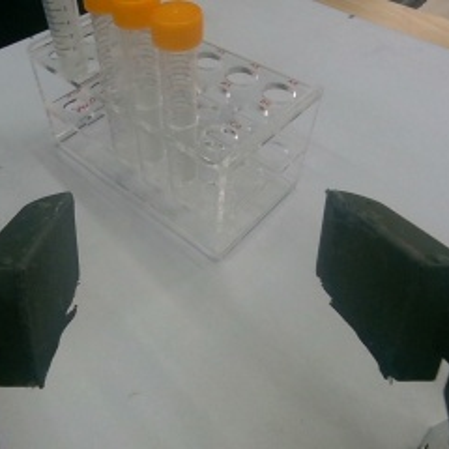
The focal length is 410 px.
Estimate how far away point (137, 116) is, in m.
0.210
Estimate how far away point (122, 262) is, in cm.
23.2
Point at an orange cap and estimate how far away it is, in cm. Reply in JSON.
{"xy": [182, 34], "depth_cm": 15.6}
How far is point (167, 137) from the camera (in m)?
0.201
